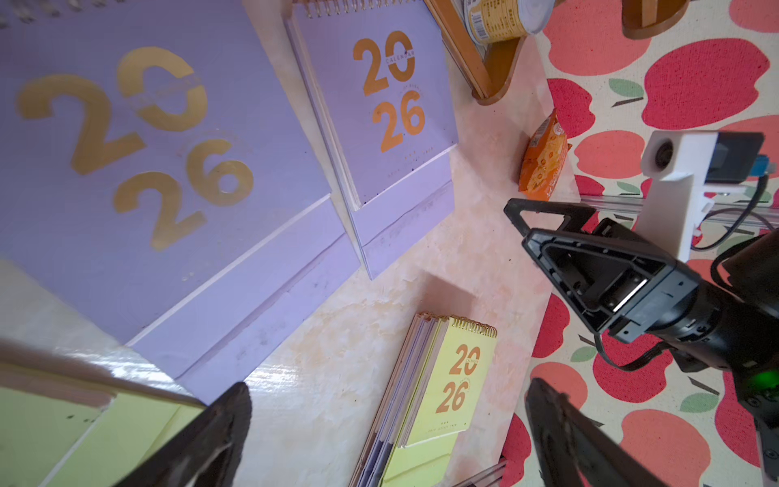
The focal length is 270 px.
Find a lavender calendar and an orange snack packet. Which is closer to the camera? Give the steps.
Lavender calendar: at (168, 217), depth ≈ 15.7 cm
Orange snack packet: at (545, 154), depth ≈ 43.6 cm
Compare the depths: 15.7 < 43.6
Closer: lavender calendar
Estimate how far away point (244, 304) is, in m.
0.197
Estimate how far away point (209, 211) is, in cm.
17.1
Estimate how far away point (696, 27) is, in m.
0.373
